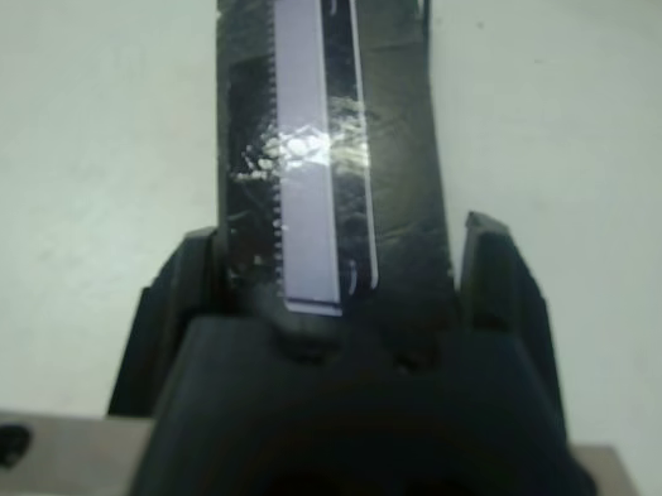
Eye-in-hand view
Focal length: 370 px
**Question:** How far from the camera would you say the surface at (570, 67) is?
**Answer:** 171mm.

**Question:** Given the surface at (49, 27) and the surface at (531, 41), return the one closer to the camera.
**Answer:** The surface at (49, 27).

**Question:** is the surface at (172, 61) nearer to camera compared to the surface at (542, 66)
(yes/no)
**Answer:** Yes.

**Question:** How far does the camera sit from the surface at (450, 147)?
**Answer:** 147mm.

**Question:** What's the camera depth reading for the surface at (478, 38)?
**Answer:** 170mm.

